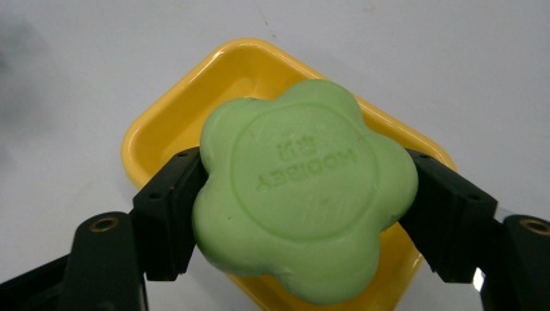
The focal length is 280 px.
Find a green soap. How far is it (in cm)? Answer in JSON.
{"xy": [311, 184], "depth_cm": 6.6}
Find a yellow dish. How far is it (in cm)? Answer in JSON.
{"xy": [247, 69], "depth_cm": 15.4}
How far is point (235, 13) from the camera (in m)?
0.204
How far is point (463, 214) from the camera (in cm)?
6.6
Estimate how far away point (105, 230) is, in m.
0.062
